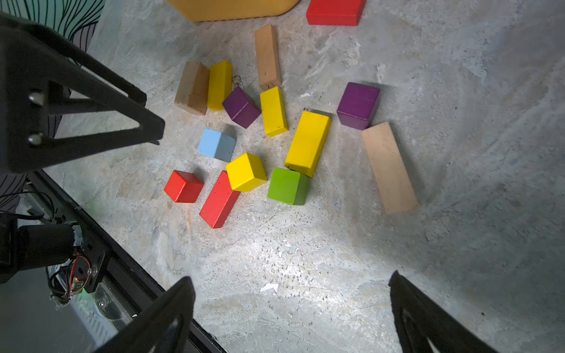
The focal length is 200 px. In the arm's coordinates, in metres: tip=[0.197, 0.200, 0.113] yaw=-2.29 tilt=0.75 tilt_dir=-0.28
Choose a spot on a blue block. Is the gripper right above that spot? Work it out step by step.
Blue block: at (216, 146)
Going straight down, the gripper lands at: (329, 251)
Offset right in the image ≈ -0.121 m
Offset up in the image ≈ 0.107 m
Image right, in the arm's axes = (cos(yaw), sin(yaw)) = (cos(-2.29), sin(-2.29)) = (-0.659, -0.752)
Image up, in the arm's axes = (-sin(yaw), cos(yaw)) = (0.752, -0.659)
Move = offset right × image right + offset up × image up = -0.121 × (-0.659, -0.752) + 0.107 × (0.752, -0.659) = (0.160, 0.020) m
Goal = tip + move = (0.197, 0.200) + (0.160, 0.020) = (0.357, 0.220) m
Length of the move = √(0.160² + 0.020²) = 0.161 m
Lined up (within 0.02 m)? 0.161 ≥ 0.02, so no
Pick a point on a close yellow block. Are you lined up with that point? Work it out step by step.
Close yellow block: at (312, 129)
Going straight down, the gripper lands at: (329, 251)
Offset right in the image ≈ -0.009 m
Offset up in the image ≈ 0.115 m
Image right, in the arm's axes = (cos(yaw), sin(yaw)) = (cos(-2.29), sin(-2.29)) = (-0.659, -0.752)
Image up, in the arm's axes = (-sin(yaw), cos(yaw)) = (0.752, -0.659)
Move = offset right × image right + offset up × image up = -0.009 × (-0.659, -0.752) + 0.115 × (0.752, -0.659) = (0.092, -0.069) m
Goal = tip + move = (0.197, 0.200) + (0.092, -0.069) = (0.289, 0.131) m
Length of the move = √(0.092² + (-0.069)²) = 0.115 m
Lined up (within 0.02 m)? 0.115 ≥ 0.02, so no
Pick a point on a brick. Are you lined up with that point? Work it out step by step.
Brick: at (222, 197)
Going straight down, the gripper lands at: (329, 251)
Offset right in the image ≈ -0.121 m
Offset up in the image ≈ 0.051 m
Image right, in the arm's axes = (cos(yaw), sin(yaw)) = (cos(-2.29), sin(-2.29)) = (-0.659, -0.752)
Image up, in the arm's axes = (-sin(yaw), cos(yaw)) = (0.752, -0.659)
Move = offset right × image right + offset up × image up = -0.121 × (-0.659, -0.752) + 0.051 × (0.752, -0.659) = (0.118, 0.057) m
Goal = tip + move = (0.197, 0.200) + (0.118, 0.057) = (0.315, 0.257) m
Length of the move = √(0.118² + 0.057²) = 0.131 m
Lined up (within 0.02 m)? 0.131 ≥ 0.02, so no
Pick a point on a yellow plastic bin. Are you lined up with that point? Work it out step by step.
Yellow plastic bin: at (238, 11)
Going straight down, the gripper lands at: (329, 251)
Offset right in the image ≈ -0.109 m
Offset up in the image ≈ 0.289 m
Image right, in the arm's axes = (cos(yaw), sin(yaw)) = (cos(-2.29), sin(-2.29)) = (-0.659, -0.752)
Image up, in the arm's axes = (-sin(yaw), cos(yaw)) = (0.752, -0.659)
Move = offset right × image right + offset up × image up = -0.109 × (-0.659, -0.752) + 0.289 × (0.752, -0.659) = (0.289, -0.108) m
Goal = tip + move = (0.197, 0.200) + (0.289, -0.108) = (0.486, 0.092) m
Length of the move = √(0.289² + (-0.108)²) = 0.309 m
Lined up (within 0.02 m)? 0.309 ≥ 0.02, so no
